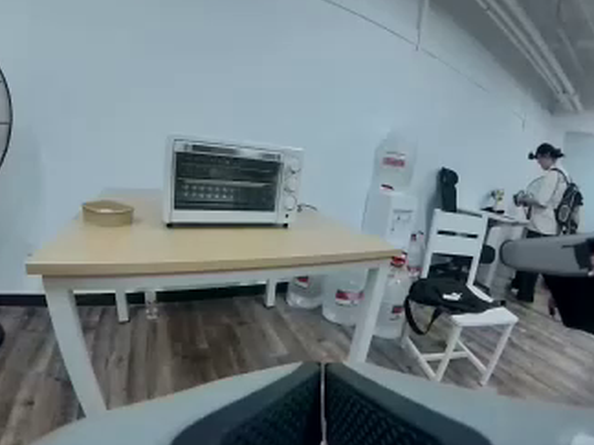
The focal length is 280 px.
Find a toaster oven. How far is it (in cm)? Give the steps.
Position in the image: (231, 182)
Edge pixels: (167, 181), (298, 189)
Apparent size = √((298 − 167)² + (189 − 181)²) = 131 px
Physical size ≈ 41.0 cm
Distance from the camera = focal length × physical size / apparent size = 280 × 41.0 / 131 = 87.6 cm
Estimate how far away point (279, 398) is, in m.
0.080
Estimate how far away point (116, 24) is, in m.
1.064
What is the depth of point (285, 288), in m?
2.081
